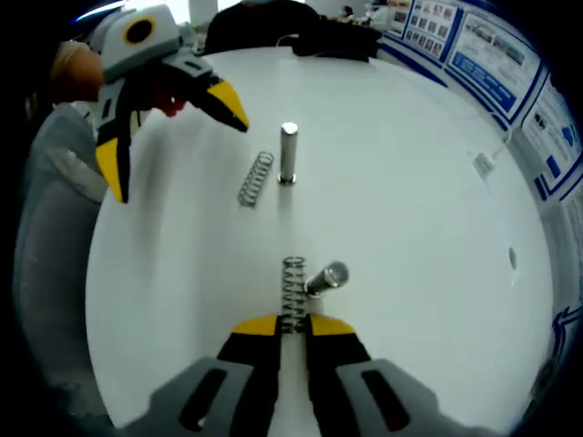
Q1. Compute the depth of the spot at pixel <307, 316> in camera coordinates. Answer in cm.
A1. 11.3 cm, roughly.

Q2. What is the distance between the spot at pixel <307, 316> and the spot at pixel <418, 308>, measured point to point in cm?
A2. About 9.7 cm, straight-line.

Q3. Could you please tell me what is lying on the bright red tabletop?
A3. The tabletop is actually white, with metal springs and metal pins on it.

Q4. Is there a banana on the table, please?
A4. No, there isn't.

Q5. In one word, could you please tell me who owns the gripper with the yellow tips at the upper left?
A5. Unknown

Q6. How far is the spot at pixel <229, 153> away from the point at <256, 177> in cm?
A6. Close to 4.8 cm.

Q7. How far does the point at <256, 177> lie from the point of view of this shot in cm?
A7. Estimated at 16.6 cm.

